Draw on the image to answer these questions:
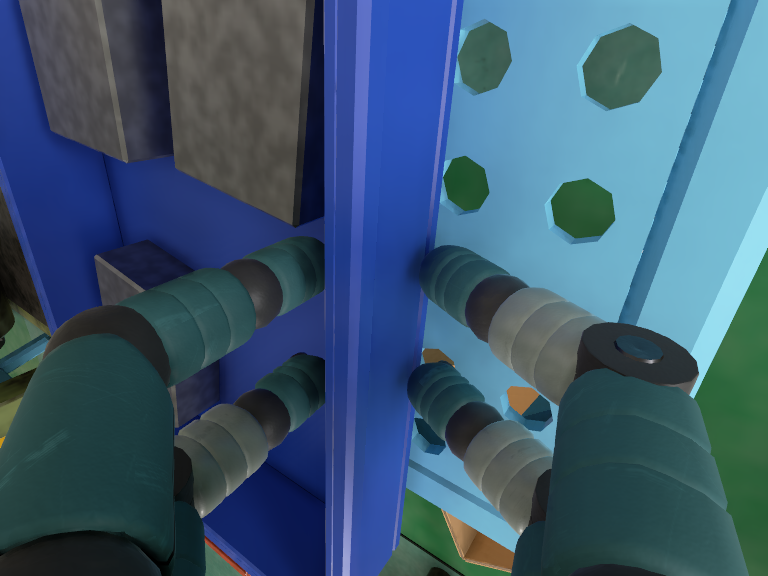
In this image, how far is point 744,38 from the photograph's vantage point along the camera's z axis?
0.079m

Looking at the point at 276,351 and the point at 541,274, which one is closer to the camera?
the point at 541,274

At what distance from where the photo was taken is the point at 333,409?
11.1 cm

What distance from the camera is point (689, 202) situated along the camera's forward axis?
0.093 m

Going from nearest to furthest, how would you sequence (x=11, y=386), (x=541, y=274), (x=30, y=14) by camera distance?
(x=541, y=274), (x=30, y=14), (x=11, y=386)

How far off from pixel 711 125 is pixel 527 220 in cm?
4.0

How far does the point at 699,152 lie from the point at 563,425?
63 mm

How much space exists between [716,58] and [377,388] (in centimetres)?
10.4

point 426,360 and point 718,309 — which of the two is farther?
point 426,360

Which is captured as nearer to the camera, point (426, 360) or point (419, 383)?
point (419, 383)

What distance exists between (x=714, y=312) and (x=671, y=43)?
2.18 inches

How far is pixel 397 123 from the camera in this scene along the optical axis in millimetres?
95

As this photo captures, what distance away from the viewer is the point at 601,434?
5.8cm

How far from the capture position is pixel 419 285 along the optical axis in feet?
0.423

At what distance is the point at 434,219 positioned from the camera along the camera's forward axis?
0.124 m

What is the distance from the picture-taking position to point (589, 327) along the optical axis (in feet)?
0.264

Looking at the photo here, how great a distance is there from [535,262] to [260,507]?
164 millimetres

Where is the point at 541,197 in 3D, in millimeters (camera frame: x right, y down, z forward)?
(38, -22, 109)

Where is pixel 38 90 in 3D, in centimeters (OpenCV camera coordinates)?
(-13.5, -7.7, 17.8)

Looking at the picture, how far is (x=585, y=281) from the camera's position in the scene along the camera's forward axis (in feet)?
0.362

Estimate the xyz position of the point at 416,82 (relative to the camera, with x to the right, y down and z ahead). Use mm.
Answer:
(7, -43, 96)

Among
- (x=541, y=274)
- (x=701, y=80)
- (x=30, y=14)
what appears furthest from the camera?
(x=30, y=14)

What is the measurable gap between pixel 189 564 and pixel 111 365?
0.041m
